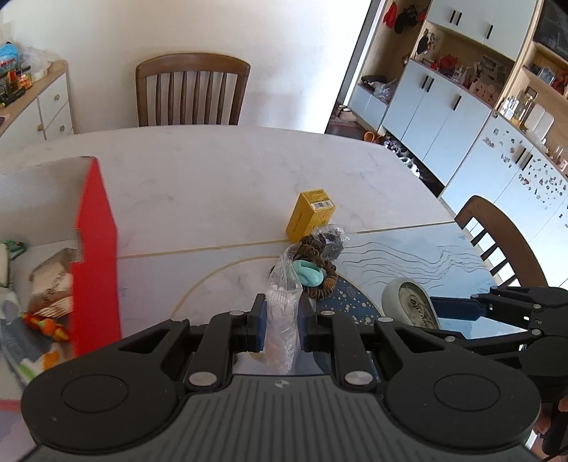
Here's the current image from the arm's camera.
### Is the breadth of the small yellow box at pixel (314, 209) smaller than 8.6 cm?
Yes.

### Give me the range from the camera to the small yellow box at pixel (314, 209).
Its depth is about 27.7 cm.

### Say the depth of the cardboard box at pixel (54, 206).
Maybe 20.7 cm.

